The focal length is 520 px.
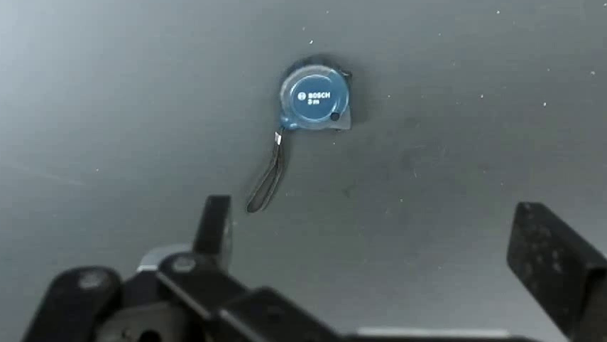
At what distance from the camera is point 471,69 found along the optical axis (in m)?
0.465

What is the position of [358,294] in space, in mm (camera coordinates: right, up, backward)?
(57, -130, -554)

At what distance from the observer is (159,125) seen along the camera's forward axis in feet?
1.575

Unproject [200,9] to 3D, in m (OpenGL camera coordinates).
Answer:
(-0.089, 0.139, -0.441)

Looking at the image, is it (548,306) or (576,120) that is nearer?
(548,306)

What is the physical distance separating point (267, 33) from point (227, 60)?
0.139 ft

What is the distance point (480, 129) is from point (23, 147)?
17.01 inches

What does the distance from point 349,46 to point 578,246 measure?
1.142ft

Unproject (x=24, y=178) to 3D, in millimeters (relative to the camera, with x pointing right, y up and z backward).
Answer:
(-275, -7, -499)

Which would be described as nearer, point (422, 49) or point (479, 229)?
point (422, 49)

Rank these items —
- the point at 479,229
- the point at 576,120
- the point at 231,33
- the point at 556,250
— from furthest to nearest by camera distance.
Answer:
the point at 479,229
the point at 576,120
the point at 231,33
the point at 556,250

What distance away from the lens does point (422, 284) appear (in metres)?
0.549

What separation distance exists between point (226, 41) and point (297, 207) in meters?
0.174

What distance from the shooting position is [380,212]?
517 millimetres

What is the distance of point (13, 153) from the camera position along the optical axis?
490mm

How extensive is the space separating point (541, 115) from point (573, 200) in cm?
9.6

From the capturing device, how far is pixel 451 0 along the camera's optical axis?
44.2 centimetres

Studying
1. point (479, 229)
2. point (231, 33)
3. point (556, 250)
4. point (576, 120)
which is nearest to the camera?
point (556, 250)

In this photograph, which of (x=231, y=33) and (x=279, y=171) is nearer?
(x=231, y=33)

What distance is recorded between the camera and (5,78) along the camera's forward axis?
461 millimetres

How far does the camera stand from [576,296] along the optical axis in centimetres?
13.2

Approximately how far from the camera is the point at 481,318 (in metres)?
0.565

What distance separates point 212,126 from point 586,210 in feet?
1.210
